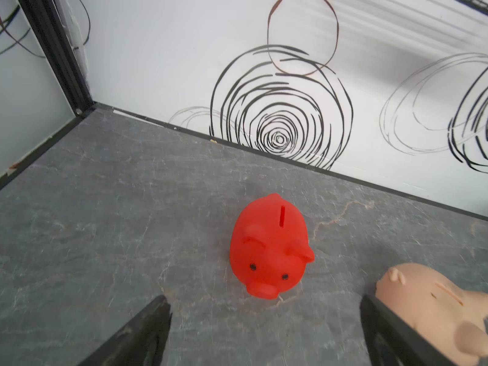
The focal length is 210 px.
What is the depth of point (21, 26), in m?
0.323
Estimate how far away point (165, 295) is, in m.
0.258
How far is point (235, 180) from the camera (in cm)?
39.6
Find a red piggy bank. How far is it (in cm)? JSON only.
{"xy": [270, 253], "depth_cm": 22.2}
